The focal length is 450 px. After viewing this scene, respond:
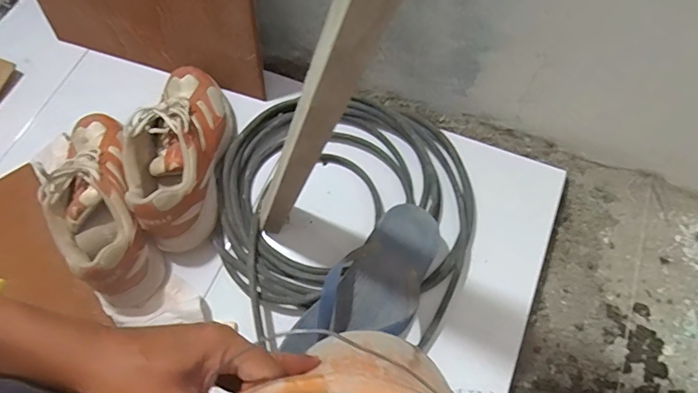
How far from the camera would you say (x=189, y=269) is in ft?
2.071

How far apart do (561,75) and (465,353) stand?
0.368 m

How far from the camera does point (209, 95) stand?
65.6 cm

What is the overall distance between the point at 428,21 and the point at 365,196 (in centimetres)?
25.8

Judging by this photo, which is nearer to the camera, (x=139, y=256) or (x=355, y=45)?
(x=355, y=45)

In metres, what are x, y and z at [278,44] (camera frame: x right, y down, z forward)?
(-0.115, -0.248, 0.741)

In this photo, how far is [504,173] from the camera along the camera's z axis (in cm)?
66.7

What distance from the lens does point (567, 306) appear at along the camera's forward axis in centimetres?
61.8

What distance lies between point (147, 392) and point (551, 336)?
1.708 ft

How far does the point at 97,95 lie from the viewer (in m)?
0.776

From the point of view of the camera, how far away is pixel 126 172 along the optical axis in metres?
0.569

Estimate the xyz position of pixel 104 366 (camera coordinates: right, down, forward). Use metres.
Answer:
(-0.146, 0.102, 0.271)

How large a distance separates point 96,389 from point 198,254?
0.368 meters

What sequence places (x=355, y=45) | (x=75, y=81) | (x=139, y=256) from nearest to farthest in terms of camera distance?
1. (x=355, y=45)
2. (x=139, y=256)
3. (x=75, y=81)

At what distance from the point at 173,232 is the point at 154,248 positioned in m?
0.042

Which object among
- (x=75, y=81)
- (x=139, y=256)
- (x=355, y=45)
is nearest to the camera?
(x=355, y=45)

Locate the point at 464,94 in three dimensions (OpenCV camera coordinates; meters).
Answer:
(0.170, -0.150, 0.668)

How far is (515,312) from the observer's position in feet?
1.923

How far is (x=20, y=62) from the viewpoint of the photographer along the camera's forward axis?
793mm

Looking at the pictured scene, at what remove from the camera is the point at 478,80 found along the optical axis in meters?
0.628

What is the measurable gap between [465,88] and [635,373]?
0.438 metres

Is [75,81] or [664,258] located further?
[75,81]
